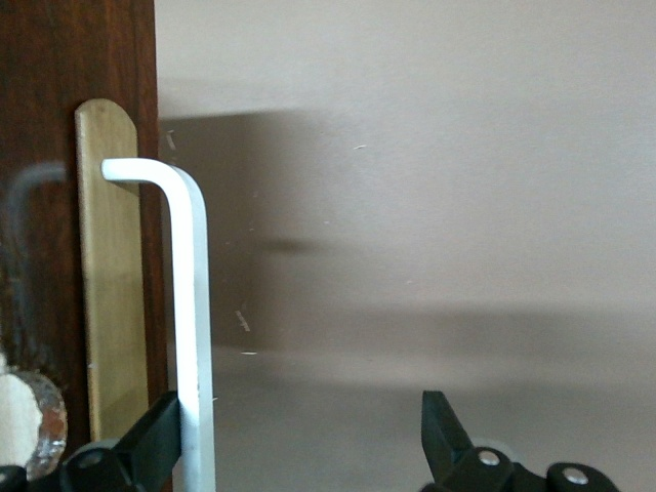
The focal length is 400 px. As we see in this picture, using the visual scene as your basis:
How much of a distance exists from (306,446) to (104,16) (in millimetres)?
280

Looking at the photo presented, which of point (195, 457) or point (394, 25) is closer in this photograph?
point (195, 457)

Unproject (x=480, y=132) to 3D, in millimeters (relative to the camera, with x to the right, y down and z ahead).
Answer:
(95, -75, 253)

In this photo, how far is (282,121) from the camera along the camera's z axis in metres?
0.275

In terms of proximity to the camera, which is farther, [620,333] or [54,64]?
[620,333]

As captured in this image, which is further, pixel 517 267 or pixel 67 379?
pixel 517 267

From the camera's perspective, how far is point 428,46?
25.5cm

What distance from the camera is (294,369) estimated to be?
287mm

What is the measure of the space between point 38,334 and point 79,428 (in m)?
0.038

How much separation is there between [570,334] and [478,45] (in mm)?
194

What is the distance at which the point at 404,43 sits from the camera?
10.15 inches

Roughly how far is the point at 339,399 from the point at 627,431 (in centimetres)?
18.6

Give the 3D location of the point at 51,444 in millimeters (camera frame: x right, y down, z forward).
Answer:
(-93, 64, 131)

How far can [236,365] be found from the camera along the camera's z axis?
294 mm

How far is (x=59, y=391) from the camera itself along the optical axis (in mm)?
135

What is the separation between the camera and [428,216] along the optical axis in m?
0.263

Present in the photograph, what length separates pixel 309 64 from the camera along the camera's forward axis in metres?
0.269

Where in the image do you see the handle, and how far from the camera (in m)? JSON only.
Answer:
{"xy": [192, 308], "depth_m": 0.133}
